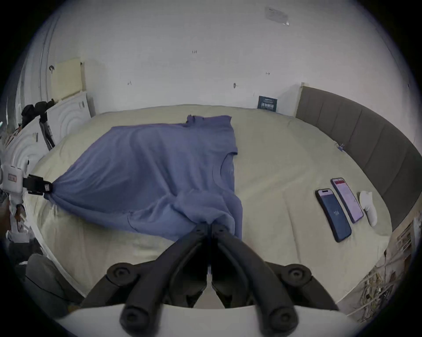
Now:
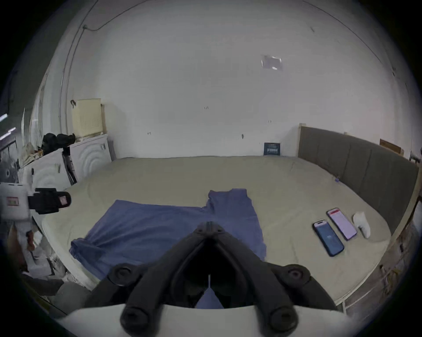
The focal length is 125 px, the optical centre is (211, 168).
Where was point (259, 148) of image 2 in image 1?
[252, 101]
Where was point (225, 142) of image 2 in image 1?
[214, 91]
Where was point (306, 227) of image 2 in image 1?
[309, 194]
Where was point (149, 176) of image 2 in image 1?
[121, 125]
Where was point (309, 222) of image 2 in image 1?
[312, 187]
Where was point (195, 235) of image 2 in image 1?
on the gripper
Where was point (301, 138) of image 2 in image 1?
[302, 98]
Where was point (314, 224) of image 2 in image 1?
[318, 192]
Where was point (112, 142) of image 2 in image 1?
[92, 98]
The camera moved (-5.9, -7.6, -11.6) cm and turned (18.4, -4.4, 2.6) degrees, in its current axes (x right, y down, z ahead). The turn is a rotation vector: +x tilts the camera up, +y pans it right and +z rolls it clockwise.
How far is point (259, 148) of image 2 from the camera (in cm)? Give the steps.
Same point in image 1: (252, 101)
Lens distortion: too large to triangulate
Depth: about 116.7 cm
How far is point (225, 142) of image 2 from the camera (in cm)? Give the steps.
Same point in image 1: (214, 91)
Lens distortion: too large to triangulate
Depth: about 118.1 cm
